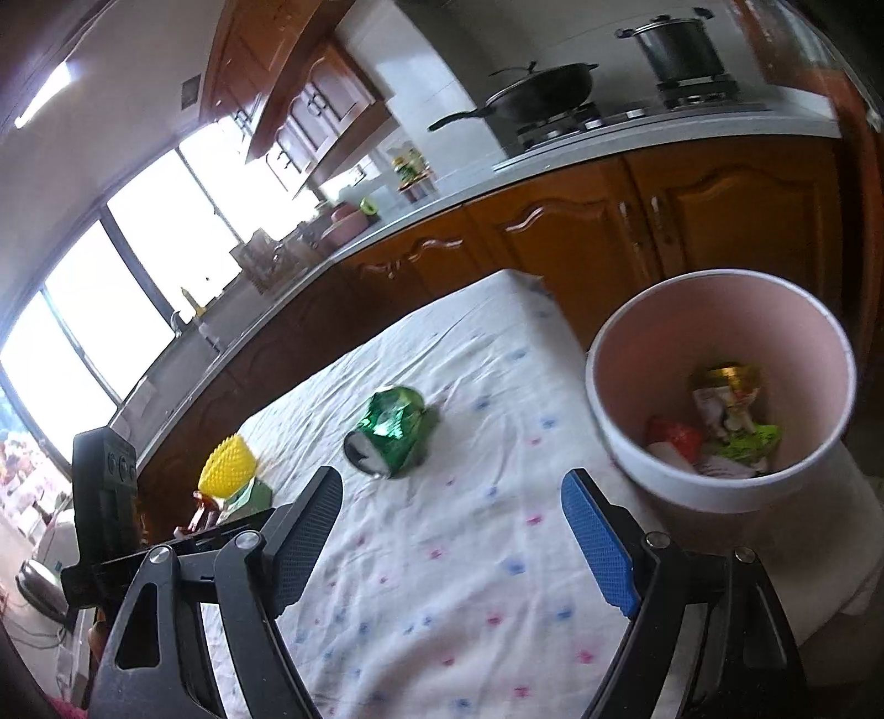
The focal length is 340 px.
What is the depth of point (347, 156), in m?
1.624
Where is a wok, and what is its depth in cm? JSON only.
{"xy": [541, 95], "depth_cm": 62.8}
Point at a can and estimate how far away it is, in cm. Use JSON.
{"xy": [382, 445], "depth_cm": 27.3}
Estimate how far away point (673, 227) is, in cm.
52.2
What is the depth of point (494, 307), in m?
0.407
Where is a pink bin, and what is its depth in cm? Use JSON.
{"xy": [707, 318], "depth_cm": 23.9}
